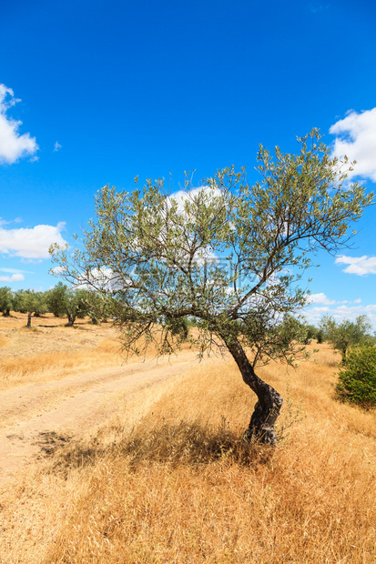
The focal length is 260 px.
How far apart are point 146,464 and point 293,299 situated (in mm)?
7056

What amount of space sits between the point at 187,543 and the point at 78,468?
5.01 metres

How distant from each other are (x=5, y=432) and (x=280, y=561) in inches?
456

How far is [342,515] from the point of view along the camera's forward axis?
241 inches

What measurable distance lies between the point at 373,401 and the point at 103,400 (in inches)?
699

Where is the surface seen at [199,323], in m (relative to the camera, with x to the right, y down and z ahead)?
(0.36, 1.25, 7.83)

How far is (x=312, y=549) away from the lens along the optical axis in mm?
5176

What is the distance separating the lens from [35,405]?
14578 millimetres

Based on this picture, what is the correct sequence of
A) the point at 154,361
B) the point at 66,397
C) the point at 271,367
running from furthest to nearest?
the point at 154,361 → the point at 271,367 → the point at 66,397

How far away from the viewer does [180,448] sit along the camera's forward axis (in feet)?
30.3

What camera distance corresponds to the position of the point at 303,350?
8.26m

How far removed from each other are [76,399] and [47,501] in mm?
9720

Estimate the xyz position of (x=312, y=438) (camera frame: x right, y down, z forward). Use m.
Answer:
(4.83, 6.09, 10.04)

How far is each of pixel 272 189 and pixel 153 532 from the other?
9659 mm

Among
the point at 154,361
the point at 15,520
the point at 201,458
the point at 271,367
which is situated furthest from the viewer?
the point at 154,361

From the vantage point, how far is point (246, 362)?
957 centimetres

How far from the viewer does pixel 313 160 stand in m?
8.56

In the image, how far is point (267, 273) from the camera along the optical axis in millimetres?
8875

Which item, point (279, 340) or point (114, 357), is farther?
point (114, 357)

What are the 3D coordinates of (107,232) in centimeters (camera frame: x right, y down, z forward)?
(-285, -177, 923)

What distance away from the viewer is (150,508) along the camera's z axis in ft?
20.1

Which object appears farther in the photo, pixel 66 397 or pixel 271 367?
pixel 271 367

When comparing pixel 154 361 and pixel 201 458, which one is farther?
pixel 154 361
